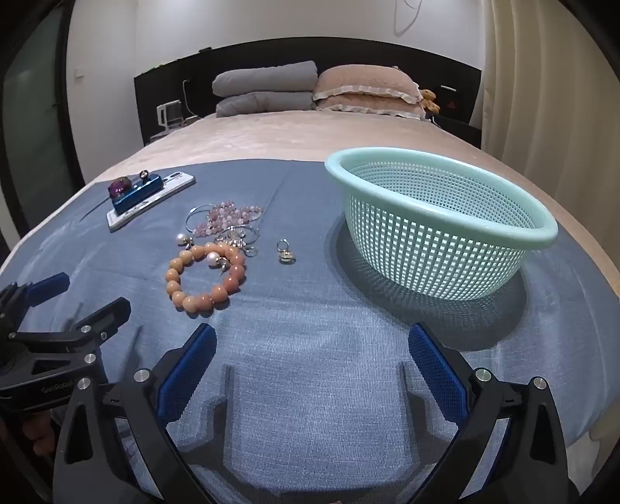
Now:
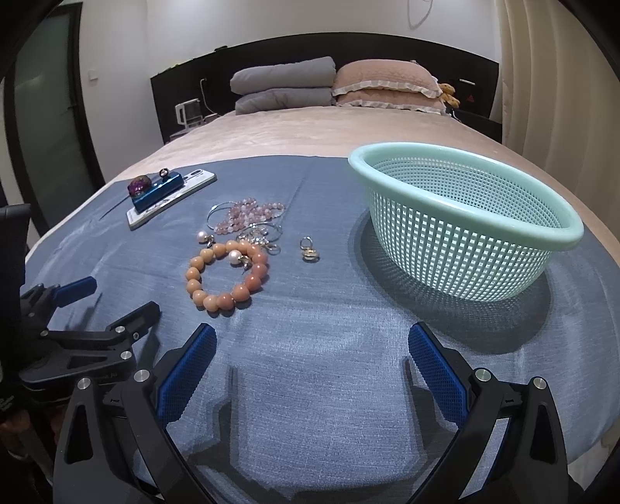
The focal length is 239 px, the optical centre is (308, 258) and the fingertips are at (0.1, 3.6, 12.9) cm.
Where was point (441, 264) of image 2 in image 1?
[414, 264]
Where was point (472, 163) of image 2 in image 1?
[449, 167]
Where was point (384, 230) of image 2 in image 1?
[358, 233]
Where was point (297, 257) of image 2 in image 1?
[274, 259]
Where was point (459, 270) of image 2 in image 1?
[433, 270]
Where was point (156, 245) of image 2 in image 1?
[136, 247]
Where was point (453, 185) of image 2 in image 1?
[429, 189]
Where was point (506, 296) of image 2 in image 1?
[480, 295]
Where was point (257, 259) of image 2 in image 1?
[234, 260]
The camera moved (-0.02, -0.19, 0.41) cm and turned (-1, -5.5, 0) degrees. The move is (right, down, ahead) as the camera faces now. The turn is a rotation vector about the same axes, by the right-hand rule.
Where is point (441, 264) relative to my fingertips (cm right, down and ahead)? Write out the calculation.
Match in image 1: (414, 264)
Lens distortion: too large to triangulate
Depth ~ 12.4 cm
Right of the camera ~ 7.7 cm
Down from the camera ~ 0.3 cm
From the fingertips = (right, down, depth) - fingertips = (7.7, 0.3, 12.4) - (0.1, 3.6, 12.9) = (7.6, -3.3, -0.5) cm
Between the fingers? no
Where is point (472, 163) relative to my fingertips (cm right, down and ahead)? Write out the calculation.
Match in image 1: (449, 167)
Lens distortion: too large to triangulate
Depth ~ 21.0 cm
Right of the camera ~ 18.8 cm
Down from the camera ~ -10.9 cm
From the fingertips = (right, down, depth) - fingertips = (18.8, -10.9, 21.0) - (0.1, 3.6, 12.9) = (18.7, -14.5, 8.1) cm
Between the fingers? no
